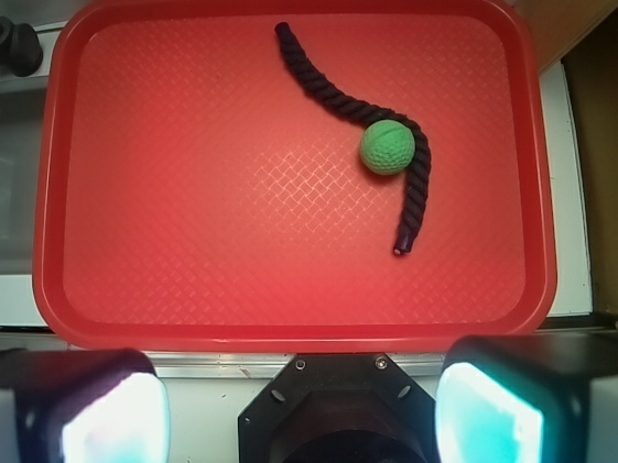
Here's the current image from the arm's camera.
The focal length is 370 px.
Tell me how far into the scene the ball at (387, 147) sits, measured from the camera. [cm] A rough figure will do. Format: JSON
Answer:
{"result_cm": 27}
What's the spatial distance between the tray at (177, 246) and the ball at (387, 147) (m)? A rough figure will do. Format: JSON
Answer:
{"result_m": 0.18}
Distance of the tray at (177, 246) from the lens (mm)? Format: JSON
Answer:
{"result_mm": 289}
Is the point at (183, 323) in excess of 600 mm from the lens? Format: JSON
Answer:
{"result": false}
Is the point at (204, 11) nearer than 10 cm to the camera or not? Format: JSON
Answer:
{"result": false}
